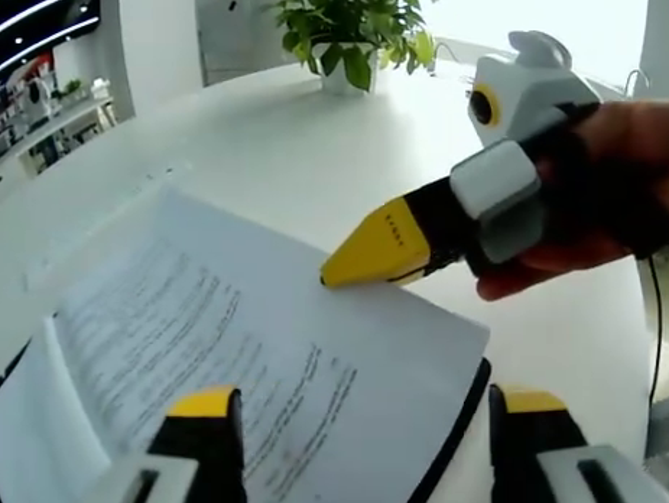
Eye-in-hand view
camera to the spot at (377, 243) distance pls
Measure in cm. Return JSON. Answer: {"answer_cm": 12.8}
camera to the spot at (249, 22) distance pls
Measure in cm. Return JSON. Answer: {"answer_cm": 226.0}
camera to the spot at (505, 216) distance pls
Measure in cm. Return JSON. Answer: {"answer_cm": 11.2}
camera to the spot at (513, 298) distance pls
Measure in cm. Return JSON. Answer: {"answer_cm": 20.2}
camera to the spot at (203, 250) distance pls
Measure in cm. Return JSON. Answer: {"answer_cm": 24.5}
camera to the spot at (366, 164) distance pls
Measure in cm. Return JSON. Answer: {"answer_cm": 36.4}
